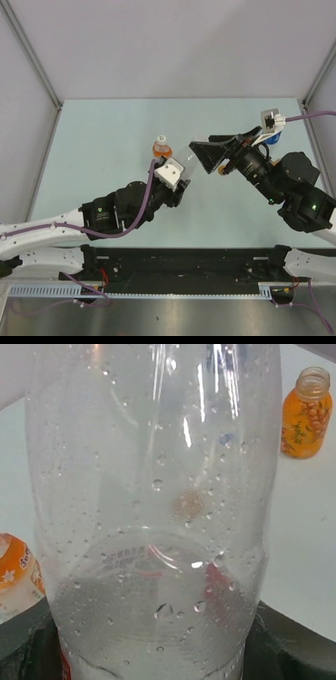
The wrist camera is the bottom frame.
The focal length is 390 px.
[INFO] approx. length of the open bottle located at (304, 413): 12.1 cm.
[INFO] the open bottle located at (304, 413) grasp width: 5.8 cm.
